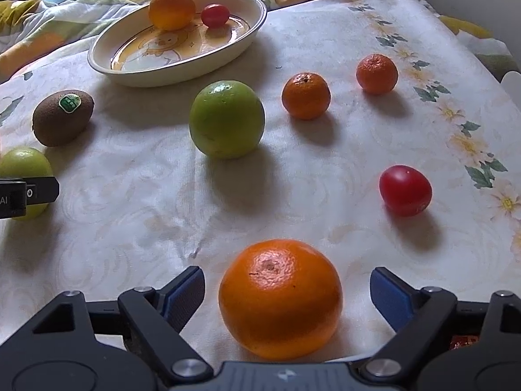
**Not the length, the width: how wide is the bigger green apple at pixel 227,119? Measure in m. Use a full sentence.**
Width-wise, the bigger green apple at pixel 227,119 comes in at 0.050 m.

**Estimate the distance between the camera and the tomato at pixel 405,189. Measure in m. Use a full sentence.**
The tomato at pixel 405,189 appears at a camera distance of 0.187 m.

**Could you estimate how far the bigger green apple at pixel 227,119 is from the camera? Measure in m. Use a full sentence.**
In camera coordinates, the bigger green apple at pixel 227,119 has a depth of 0.201 m.

**How distant is the bigger green apple at pixel 227,119 from the tomato at pixel 405,189? Measure in m. Use a full sentence.**
The bigger green apple at pixel 227,119 lies at a distance from the tomato at pixel 405,189 of about 0.117 m.

